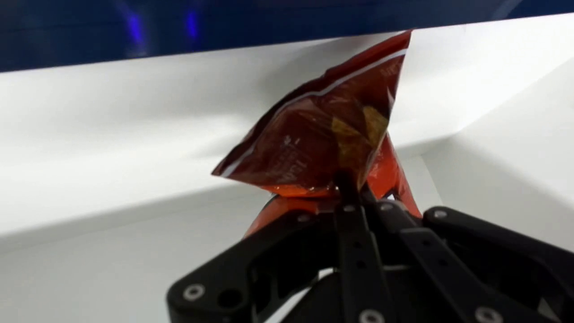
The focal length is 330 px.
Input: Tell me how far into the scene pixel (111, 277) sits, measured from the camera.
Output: 40.2 centimeters
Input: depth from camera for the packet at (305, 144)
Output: 14.6 centimeters
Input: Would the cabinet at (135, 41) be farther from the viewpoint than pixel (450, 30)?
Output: nope
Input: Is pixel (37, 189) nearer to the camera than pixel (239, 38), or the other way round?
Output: pixel (239, 38)
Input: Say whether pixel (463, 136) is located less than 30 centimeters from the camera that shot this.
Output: nope
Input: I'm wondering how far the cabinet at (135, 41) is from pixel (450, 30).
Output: 18.6 centimeters
